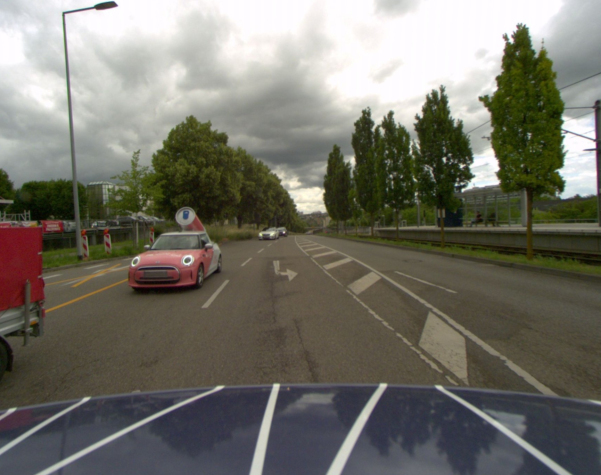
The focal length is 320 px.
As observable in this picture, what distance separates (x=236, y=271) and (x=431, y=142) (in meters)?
11.5

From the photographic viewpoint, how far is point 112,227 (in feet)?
102

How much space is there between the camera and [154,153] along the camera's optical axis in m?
27.5

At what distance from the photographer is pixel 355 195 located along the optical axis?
107ft

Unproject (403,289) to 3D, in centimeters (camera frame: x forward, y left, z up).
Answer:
(793, -245, -125)

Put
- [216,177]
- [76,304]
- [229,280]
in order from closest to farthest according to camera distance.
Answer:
1. [76,304]
2. [229,280]
3. [216,177]

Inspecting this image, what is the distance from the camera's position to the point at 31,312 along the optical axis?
3486 millimetres

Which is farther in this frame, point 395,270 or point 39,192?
point 39,192

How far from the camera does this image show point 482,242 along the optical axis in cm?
2301

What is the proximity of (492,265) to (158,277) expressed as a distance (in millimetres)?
10257

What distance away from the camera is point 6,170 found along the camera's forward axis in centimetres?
5789

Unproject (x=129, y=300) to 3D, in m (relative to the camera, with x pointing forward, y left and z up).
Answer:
(7.14, 4.02, -1.46)

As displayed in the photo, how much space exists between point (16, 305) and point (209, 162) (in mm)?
23985

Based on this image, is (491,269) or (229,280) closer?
(229,280)

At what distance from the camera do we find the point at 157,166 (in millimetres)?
25265

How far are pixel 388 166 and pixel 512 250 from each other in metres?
8.99

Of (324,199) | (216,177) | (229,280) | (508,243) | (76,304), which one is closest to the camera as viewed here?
(76,304)

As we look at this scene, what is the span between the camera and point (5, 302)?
10.5 feet

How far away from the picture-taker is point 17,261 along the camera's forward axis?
331 centimetres

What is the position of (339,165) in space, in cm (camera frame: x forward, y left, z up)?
(3807, -448, 861)

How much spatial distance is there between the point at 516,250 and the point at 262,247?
15.3 metres

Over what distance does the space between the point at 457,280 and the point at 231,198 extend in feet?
70.2
